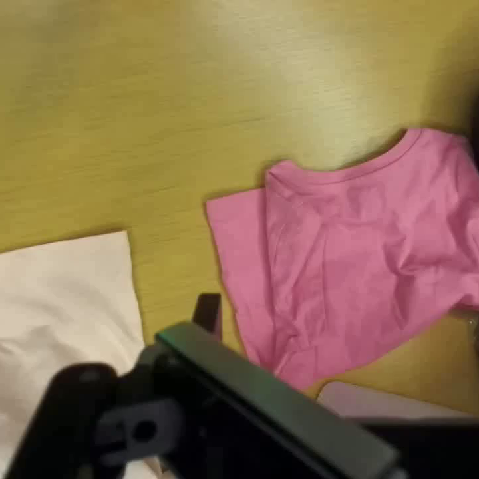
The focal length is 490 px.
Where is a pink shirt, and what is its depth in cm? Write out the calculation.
Location: (358, 247)
Endpoints: (331, 172), (400, 343)
Apparent span = √((400 - 331)² + (343 - 172)²) = 184 px
Actual span ≈ 19.2 cm
Distance from the camera = focal length · actual span / apparent span = 490 · 19.2 / 184 = 51.1 cm
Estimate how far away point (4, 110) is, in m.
0.385
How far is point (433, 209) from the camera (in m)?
0.493
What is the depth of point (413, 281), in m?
0.489
